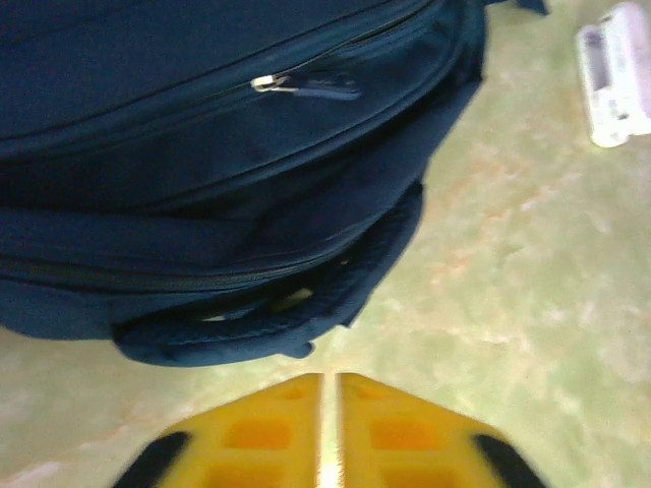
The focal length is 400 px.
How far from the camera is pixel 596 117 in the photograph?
1.042ft

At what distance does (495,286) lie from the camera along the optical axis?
0.264m

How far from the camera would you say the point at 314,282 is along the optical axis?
0.601 feet

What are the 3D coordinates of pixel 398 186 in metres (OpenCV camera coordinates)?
(0.032, -0.026, 0.179)

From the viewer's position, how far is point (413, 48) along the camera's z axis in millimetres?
176

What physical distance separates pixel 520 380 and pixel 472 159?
0.151 m

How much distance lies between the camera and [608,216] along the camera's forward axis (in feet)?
1.027

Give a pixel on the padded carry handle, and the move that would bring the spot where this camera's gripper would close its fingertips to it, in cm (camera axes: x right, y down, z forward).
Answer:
[254, 320], offset (-3.1, 0.3, 7.5)

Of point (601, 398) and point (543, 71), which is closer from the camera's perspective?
point (601, 398)

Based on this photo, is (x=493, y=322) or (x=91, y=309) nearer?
(x=91, y=309)

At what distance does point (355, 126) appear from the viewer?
173 mm

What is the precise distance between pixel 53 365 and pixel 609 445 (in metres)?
0.341

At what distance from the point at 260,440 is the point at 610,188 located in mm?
355

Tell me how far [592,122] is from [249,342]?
0.324m

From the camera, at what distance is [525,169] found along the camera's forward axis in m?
0.293

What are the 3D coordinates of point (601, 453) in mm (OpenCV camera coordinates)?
(187, 142, 268)

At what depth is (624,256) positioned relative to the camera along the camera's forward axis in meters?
0.311
